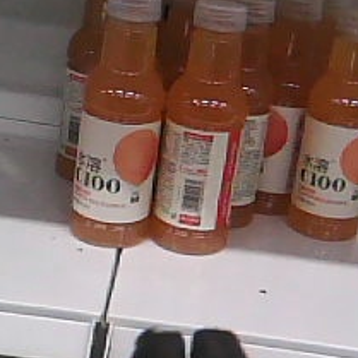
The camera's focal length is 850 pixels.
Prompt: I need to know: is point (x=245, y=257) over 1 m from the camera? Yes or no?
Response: no

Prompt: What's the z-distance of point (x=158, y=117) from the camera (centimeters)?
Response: 64 cm

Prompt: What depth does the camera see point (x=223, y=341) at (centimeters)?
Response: 11 cm

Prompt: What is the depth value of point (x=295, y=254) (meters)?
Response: 0.70 m

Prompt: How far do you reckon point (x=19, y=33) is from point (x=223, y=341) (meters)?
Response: 0.78 m

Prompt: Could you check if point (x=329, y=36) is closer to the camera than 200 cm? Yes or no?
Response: yes

